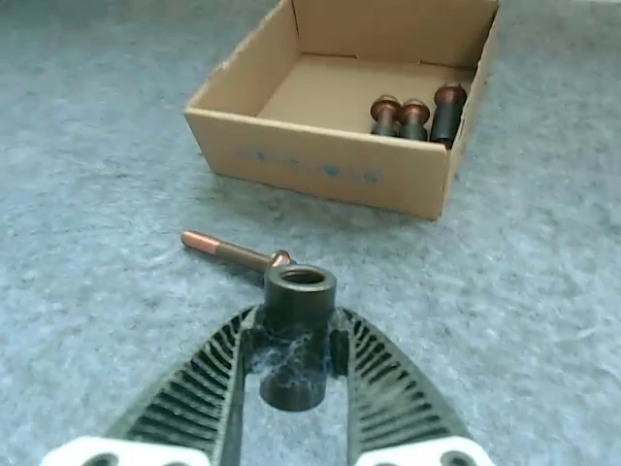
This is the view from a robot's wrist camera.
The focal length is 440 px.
(1) Which one is closer up, the upright sleeve at pixel (301, 291) or the surface at (543, 191)?
Solution: the upright sleeve at pixel (301, 291)
(2) Tell me the distance from the camera to the surface at (373, 304).
Solution: about 21.7 cm
(3) At what distance from the camera does the surface at (70, 103) appear?
Solution: about 38.4 cm
